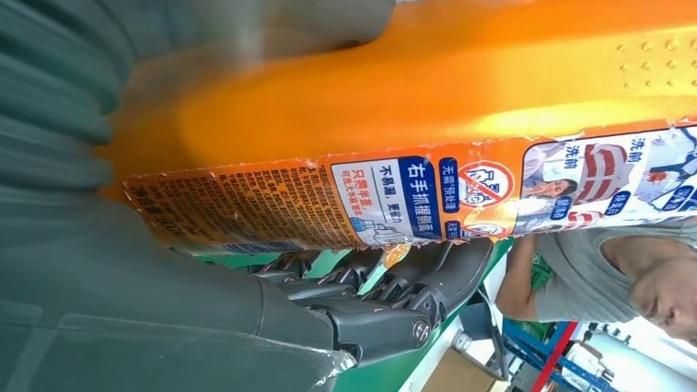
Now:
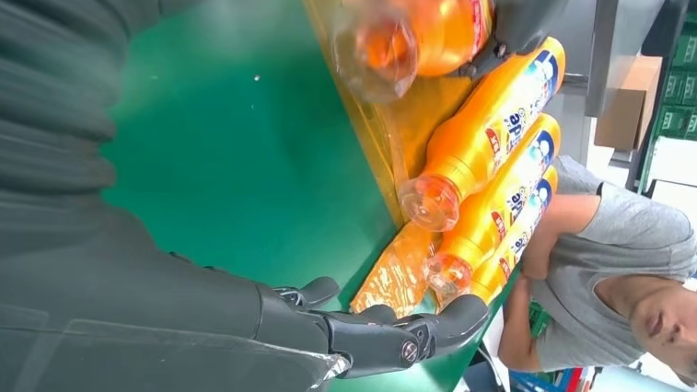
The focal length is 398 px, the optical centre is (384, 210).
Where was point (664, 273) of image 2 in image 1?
[675, 236]
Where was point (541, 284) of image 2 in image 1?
[548, 237]
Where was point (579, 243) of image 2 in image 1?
hidden
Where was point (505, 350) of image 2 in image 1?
[504, 297]
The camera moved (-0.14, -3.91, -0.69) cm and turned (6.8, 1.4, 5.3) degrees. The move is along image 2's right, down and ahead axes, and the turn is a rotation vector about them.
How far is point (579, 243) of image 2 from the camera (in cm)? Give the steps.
Match in image 1: hidden, so can't triangulate
Depth by eye ≈ 77.2 cm
